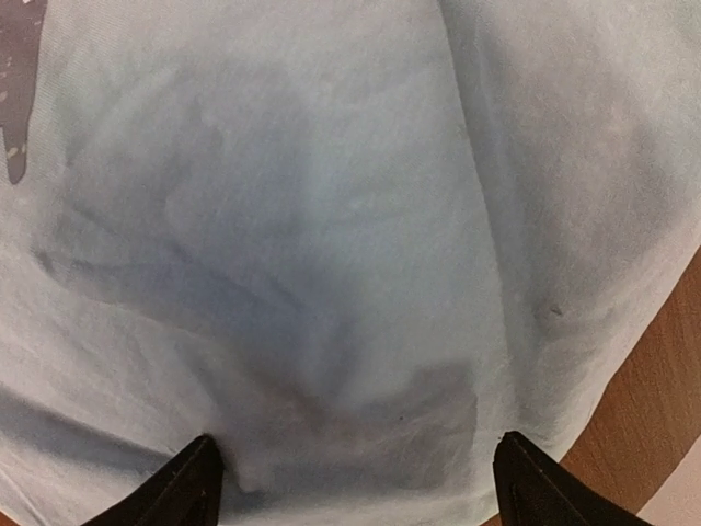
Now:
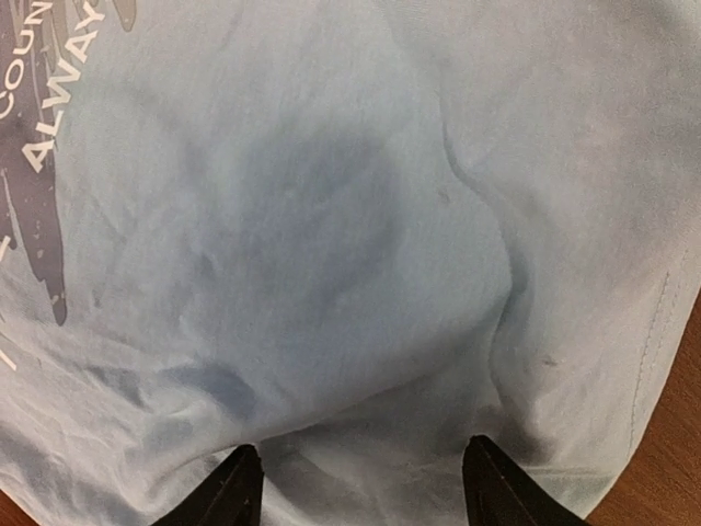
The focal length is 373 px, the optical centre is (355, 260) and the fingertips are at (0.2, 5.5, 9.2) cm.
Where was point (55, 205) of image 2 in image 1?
[38, 42]
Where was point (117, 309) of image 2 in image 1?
[93, 173]
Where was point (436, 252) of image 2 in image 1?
[451, 179]
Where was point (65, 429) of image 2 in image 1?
out of view
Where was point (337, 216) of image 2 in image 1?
[368, 120]
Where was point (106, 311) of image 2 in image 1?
[78, 174]
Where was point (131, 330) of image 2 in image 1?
[104, 203]
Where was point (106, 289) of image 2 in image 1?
[84, 148]
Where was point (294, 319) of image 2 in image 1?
[301, 217]
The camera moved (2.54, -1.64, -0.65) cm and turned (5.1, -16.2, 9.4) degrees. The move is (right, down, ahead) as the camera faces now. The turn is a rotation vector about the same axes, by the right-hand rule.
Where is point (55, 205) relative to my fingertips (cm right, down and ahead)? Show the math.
Same point in image 1: (38, 42)
Lens distortion: too large to triangulate
Depth ≈ 8.4 cm
Right of the camera ≈ -8.8 cm
Down from the camera ≈ -1.6 cm
Offset = (right, down, depth) - fingertips = (-8.8, -1.6, 8.4) - (0.2, 5.5, 9.2) = (-9.0, -7.1, -0.8) cm
Would closing now pinch that exact spot? no
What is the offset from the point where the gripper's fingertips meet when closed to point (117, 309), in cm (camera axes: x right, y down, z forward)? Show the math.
Same point in image 1: (93, 173)
Lens distortion: significant, but it mostly cancels in the depth
Without the rotation = (93, 173) rotated by (-5.1, 16.2, -9.4) degrees = (223, 246)
Shift in x = 223 - 117 = 106 px
Pixels from centre = 223 - 355 = -132 px
Depth = (focal length · move right - pixels from centre · move ahead) / shift = (373 · 2.54 - (-132) · (-0.65)) / 106 = (947.42 - 85.8) / 106 = 861.62 / 106 = 8.1 cm
Right of the camera ≈ -6.1 cm
Down from the camera ≈ 1.2 cm
Offset = (right, down, depth) - fingertips = (-6.1, 1.2, 8.1) - (0.2, 5.5, 9.2) = (-6.3, -4.3, -1.1) cm
Would closing now pinch that exact spot? no
